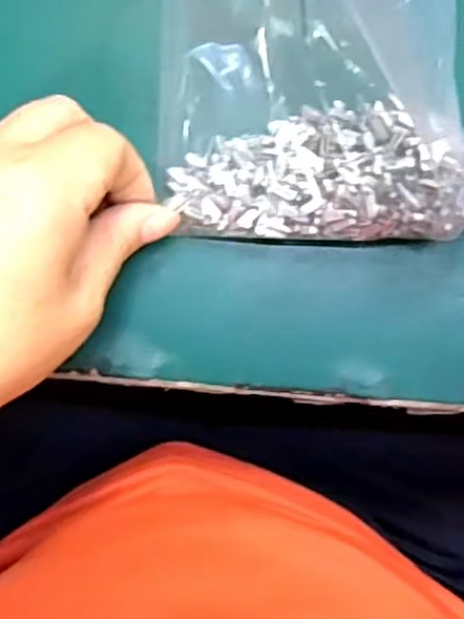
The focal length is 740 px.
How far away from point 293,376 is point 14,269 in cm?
11.7

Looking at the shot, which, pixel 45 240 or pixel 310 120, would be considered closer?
pixel 45 240

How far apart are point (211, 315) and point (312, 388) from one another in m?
0.046

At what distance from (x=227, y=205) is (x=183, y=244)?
0.078ft

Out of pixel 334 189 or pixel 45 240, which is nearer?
pixel 45 240

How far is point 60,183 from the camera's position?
21.0 cm

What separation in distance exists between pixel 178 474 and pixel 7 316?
0.142 meters

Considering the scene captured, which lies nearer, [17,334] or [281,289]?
[17,334]

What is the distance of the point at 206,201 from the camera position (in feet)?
0.882

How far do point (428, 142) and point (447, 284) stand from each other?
2.19 inches

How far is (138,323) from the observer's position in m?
0.278

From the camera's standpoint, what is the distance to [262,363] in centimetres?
28.0

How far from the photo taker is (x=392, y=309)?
0.919 feet

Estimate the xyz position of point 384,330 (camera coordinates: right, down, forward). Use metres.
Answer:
(0.057, 0.007, 0.279)

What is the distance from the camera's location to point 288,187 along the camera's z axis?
0.267m

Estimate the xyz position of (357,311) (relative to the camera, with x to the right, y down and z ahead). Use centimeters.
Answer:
(4.7, 0.0, 28.1)

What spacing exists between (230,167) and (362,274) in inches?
2.55

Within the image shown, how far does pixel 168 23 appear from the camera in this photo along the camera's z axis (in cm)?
23.5

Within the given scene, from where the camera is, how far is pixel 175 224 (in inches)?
10.43

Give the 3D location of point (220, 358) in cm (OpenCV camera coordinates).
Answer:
(-0.4, 1.7, 27.9)

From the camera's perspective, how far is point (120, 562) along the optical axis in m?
0.260
